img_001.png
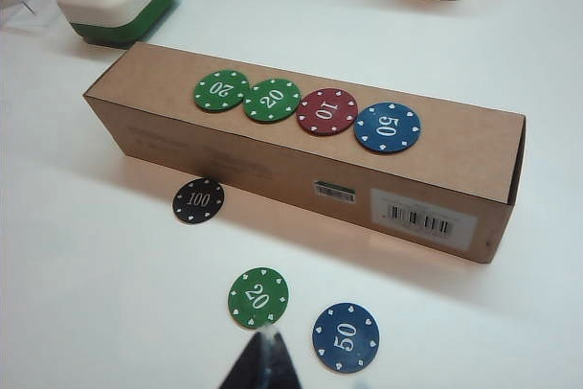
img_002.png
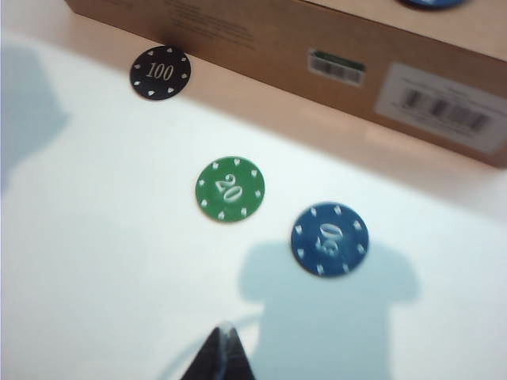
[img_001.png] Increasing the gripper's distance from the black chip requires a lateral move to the right.
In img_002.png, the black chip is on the left.
